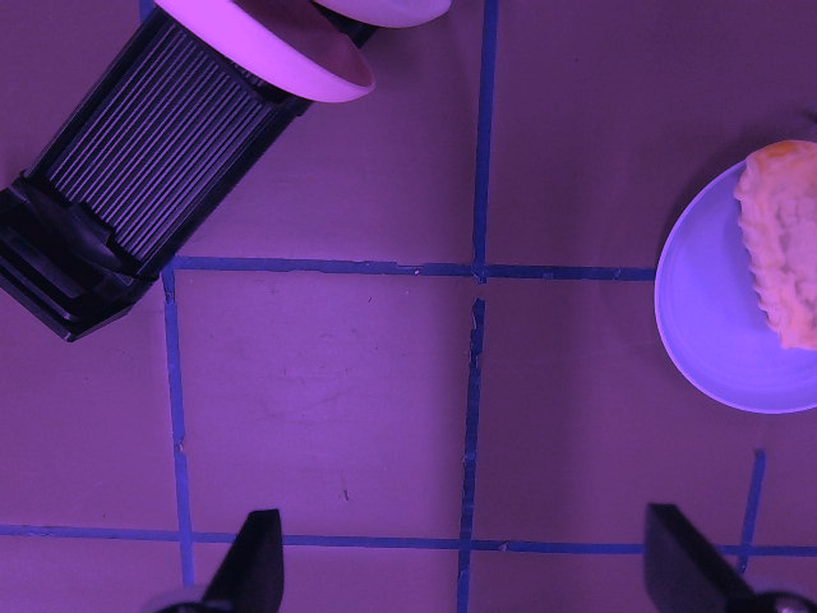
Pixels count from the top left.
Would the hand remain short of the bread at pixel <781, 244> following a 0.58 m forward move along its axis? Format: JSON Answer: {"answer": false}
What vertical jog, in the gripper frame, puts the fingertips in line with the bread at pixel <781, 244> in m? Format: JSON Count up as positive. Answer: {"up_m": 0.073}
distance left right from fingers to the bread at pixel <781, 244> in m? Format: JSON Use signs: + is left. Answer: {"left_m": -0.234}
